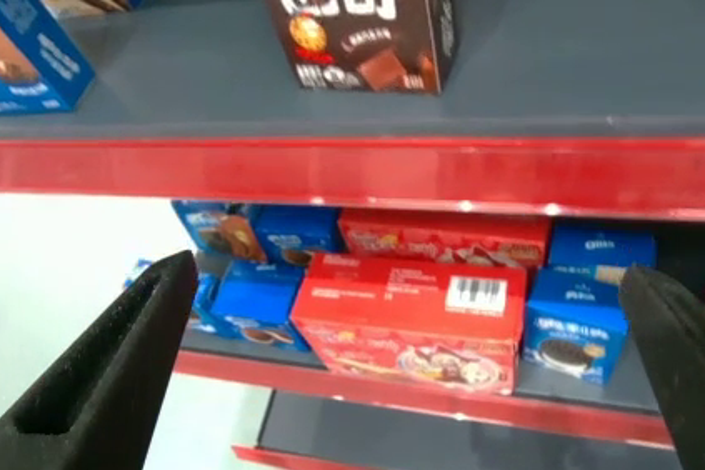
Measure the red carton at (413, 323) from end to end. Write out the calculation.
True span ≈ 23.8 cm
Edges: (292, 314), (520, 332)
Apparent span = √((520 − 292)² + (332 − 314)²) = 229 px
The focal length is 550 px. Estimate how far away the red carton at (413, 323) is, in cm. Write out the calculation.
Distance from the camera = focal length × true span ÷ apparent span = 550 × 23.8 ÷ 229 = 57.2 cm
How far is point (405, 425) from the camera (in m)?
1.088
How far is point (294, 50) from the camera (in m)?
0.308
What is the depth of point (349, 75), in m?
0.311
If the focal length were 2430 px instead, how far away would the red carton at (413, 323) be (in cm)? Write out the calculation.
Distance from the camera = focal length × true span ÷ apparent span = 2430 × 23.8 ÷ 229 = 252.6 cm
